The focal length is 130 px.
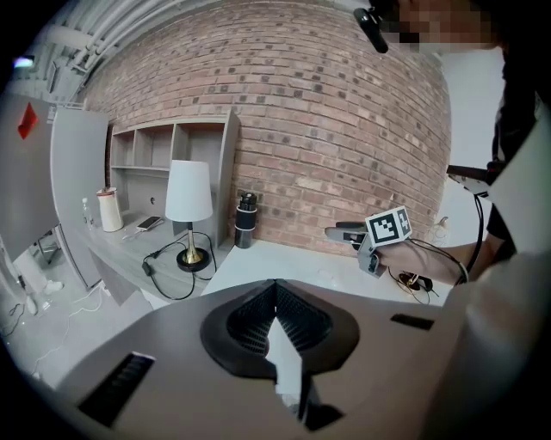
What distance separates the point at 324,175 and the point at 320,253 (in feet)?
1.36

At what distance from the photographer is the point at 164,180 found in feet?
2.03

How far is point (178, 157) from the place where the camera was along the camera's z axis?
497 millimetres

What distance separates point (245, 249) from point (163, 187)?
632mm

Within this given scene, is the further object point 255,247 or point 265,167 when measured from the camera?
point 255,247

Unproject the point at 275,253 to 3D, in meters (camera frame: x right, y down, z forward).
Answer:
(0.005, 0.174, 0.614)

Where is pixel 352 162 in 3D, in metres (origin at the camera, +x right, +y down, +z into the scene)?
(0.374, -0.264, 0.540)

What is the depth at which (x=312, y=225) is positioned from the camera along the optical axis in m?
0.66

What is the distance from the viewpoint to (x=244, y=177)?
60.9cm

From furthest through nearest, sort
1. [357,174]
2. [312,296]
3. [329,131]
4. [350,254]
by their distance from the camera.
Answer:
1. [350,254]
2. [357,174]
3. [329,131]
4. [312,296]

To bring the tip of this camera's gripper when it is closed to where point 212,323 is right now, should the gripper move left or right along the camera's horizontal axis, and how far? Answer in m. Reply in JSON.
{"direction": "left", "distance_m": 0.038}

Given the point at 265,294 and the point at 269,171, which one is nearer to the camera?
the point at 265,294

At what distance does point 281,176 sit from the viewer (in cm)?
59.3

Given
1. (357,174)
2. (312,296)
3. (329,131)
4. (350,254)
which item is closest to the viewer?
(312,296)

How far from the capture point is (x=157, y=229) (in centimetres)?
58.7

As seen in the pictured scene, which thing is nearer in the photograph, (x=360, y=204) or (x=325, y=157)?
(x=325, y=157)

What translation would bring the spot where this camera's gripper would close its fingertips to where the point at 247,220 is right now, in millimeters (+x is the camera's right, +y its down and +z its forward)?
(-121, -43, 435)

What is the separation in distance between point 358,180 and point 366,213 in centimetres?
18.7

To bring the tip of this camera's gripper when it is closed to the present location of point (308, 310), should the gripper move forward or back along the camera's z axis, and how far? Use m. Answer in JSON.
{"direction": "back", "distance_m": 0.042}

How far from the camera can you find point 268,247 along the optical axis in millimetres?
649

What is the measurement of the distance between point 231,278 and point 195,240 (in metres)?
0.32

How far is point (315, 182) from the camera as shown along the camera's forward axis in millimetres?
588

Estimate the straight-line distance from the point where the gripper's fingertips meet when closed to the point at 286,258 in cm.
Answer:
50.7

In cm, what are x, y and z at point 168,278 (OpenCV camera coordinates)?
(-36.5, 21.1, 35.2)

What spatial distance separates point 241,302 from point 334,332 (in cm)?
5.4

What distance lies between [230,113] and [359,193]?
68.0 centimetres

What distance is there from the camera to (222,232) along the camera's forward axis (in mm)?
622
